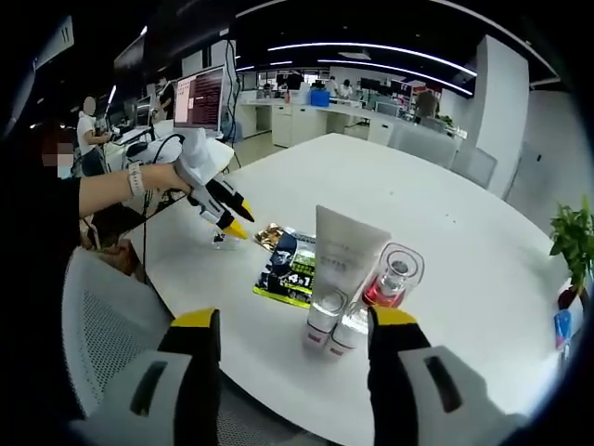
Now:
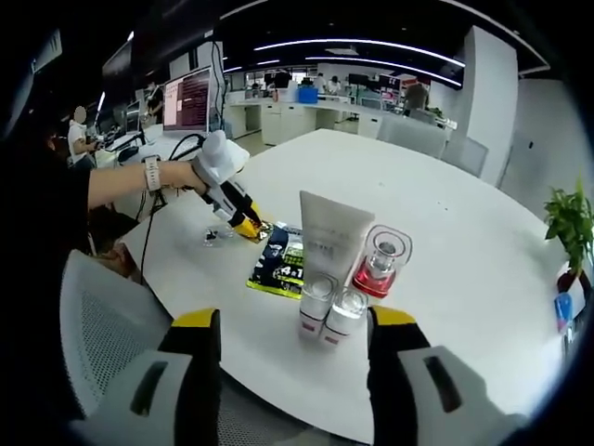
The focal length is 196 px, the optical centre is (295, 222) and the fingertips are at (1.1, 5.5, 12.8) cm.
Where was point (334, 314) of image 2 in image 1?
[341, 328]
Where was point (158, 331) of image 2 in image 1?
[159, 331]
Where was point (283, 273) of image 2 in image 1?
[290, 280]
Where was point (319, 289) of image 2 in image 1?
[329, 303]
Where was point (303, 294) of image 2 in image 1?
[312, 306]
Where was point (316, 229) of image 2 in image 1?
[331, 245]
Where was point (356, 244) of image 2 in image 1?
[369, 262]
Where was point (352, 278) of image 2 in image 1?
[362, 293]
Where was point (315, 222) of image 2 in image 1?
[329, 237]
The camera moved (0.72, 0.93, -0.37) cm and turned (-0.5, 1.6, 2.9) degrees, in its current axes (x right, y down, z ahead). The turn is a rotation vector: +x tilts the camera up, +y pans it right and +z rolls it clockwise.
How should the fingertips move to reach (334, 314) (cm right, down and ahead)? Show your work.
In image 1: (341, 328)
Lens distortion: too large to triangulate
Estimated depth ≈ 15.1 cm
Right of the camera ≈ 3.3 cm
Down from the camera ≈ 7.8 cm
Offset = (right, down, depth) - fingertips = (3.3, 7.8, 15.1) - (1.1, 5.5, 12.8) = (2.2, 2.3, 2.3) cm
Would the fingertips close on that exact spot? no
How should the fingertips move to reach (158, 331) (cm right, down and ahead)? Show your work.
In image 1: (159, 331)
Lens distortion: too large to triangulate
Estimated depth ≈ 21.4 cm
Right of the camera ≈ -21.4 cm
Down from the camera ≈ 17.0 cm
Offset = (right, down, depth) - fingertips = (-21.4, 17.0, 21.4) - (1.1, 5.5, 12.8) = (-22.5, 11.5, 8.6) cm
Would the fingertips close on that exact spot? no
